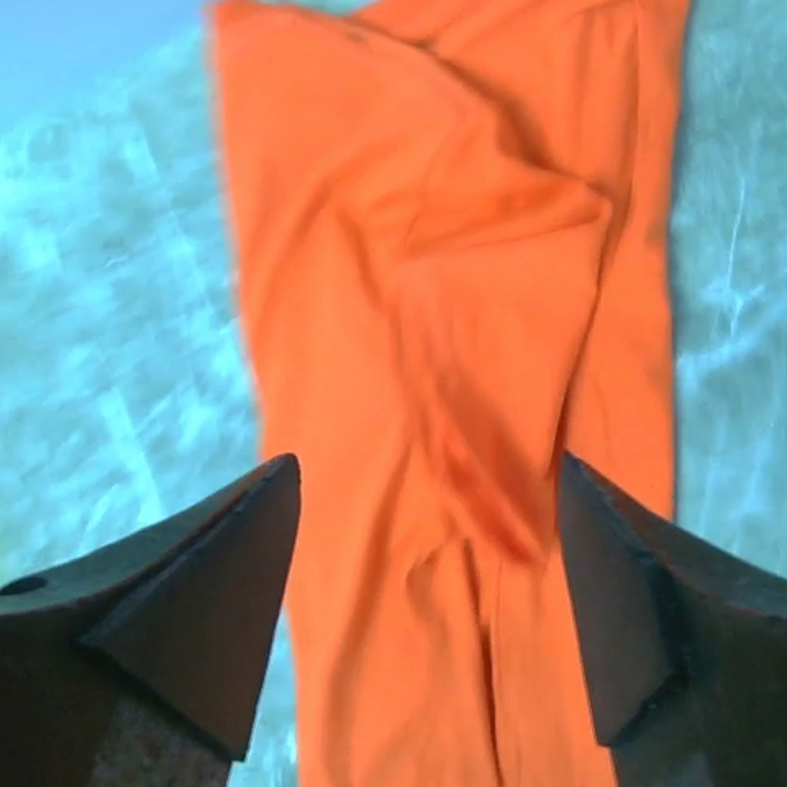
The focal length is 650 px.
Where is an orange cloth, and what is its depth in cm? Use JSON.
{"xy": [453, 327], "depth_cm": 28.6}
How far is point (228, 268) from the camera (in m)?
0.347
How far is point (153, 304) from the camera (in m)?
0.372
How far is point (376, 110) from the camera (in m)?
0.284
